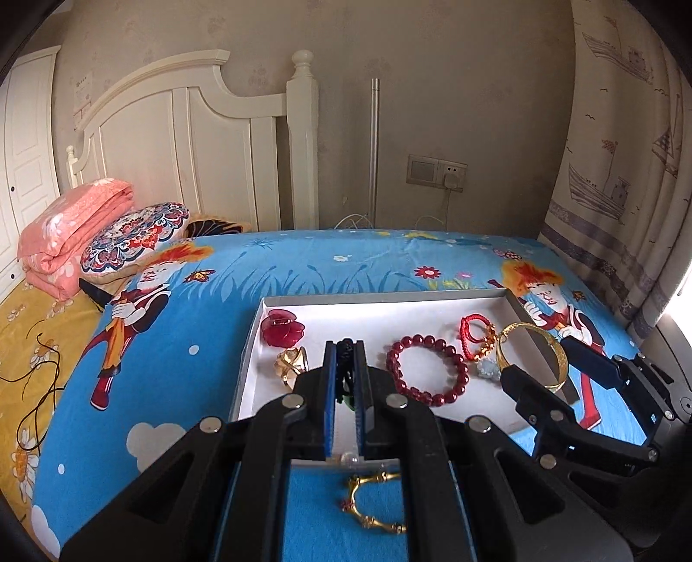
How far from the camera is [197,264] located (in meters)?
0.364

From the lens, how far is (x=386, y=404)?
0.241ft

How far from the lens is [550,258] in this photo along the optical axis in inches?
17.04

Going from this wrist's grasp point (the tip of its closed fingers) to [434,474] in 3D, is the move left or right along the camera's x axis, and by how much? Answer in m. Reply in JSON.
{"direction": "right", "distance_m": 0.020}

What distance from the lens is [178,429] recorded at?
0.560 ft

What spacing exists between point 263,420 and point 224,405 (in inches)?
6.73

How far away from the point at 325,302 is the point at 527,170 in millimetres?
766

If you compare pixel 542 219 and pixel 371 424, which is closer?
pixel 371 424

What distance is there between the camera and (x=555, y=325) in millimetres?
276

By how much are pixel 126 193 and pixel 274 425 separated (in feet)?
4.035

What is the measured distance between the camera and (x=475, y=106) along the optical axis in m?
0.561

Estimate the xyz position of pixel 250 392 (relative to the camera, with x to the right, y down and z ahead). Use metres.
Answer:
(-0.078, 0.088, 0.196)

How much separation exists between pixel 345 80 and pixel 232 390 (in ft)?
2.525

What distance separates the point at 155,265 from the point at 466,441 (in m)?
0.471

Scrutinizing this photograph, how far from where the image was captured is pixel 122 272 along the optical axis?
475 millimetres

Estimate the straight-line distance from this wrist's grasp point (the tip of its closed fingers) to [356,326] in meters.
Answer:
0.140

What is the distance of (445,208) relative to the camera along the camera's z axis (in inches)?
29.54

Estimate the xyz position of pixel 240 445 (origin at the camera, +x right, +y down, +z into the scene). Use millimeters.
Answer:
(-29, 45, 61)

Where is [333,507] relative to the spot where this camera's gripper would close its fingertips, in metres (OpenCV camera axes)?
(-0.008, 0.118, 0.005)

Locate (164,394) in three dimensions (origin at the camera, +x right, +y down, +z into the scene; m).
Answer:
(-0.172, 0.105, 0.196)

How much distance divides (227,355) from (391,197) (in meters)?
0.669

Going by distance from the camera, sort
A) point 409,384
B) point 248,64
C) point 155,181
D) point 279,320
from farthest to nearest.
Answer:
1. point 155,181
2. point 248,64
3. point 279,320
4. point 409,384

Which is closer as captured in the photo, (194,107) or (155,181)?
(194,107)

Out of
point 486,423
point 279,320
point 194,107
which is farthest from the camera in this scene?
point 194,107

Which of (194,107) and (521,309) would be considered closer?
(521,309)

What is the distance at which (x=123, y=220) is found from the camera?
0.601m

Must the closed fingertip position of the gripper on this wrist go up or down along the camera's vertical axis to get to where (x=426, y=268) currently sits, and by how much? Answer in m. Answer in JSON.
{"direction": "up", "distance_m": 0.058}
